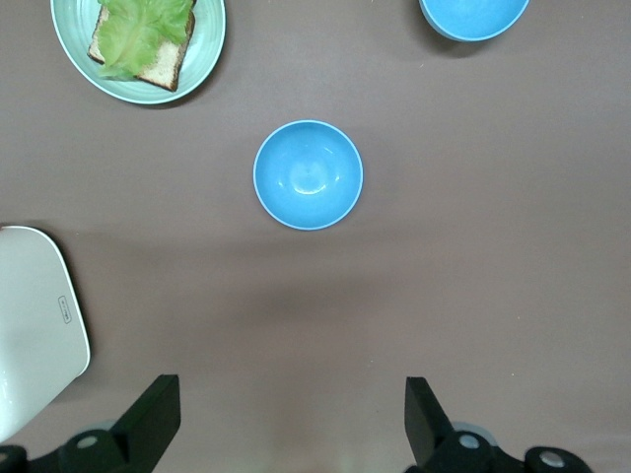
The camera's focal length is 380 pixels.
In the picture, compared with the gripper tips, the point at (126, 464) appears lower.
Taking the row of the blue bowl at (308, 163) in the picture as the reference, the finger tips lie below it.
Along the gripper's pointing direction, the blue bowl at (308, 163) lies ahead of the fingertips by 35 centimeters.
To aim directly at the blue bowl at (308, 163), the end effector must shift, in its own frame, up.
